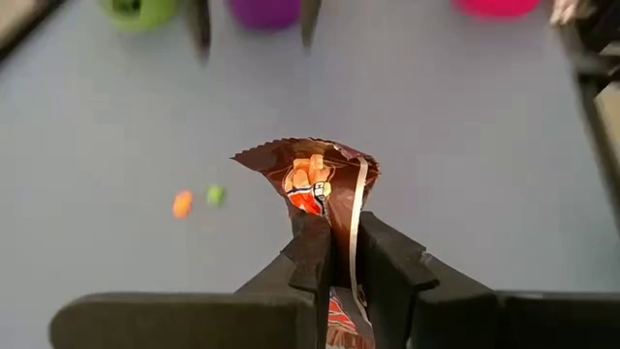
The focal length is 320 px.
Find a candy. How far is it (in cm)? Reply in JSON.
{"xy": [181, 206], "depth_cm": 28.7}
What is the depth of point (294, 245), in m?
0.079
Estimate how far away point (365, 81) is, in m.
0.355
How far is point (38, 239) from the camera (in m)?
0.284
